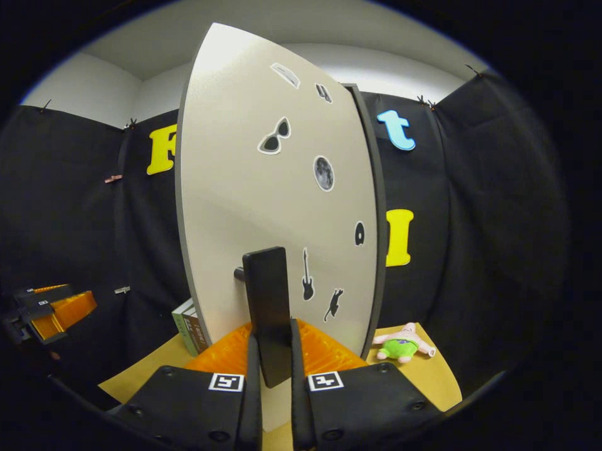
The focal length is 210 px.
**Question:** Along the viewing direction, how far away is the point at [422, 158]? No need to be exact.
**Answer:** around 0.78 meters

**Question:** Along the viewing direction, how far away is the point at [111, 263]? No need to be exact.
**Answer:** around 0.66 meters

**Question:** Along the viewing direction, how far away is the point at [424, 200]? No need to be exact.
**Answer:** around 0.79 meters

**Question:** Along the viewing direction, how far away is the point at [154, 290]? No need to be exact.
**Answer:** around 0.74 meters

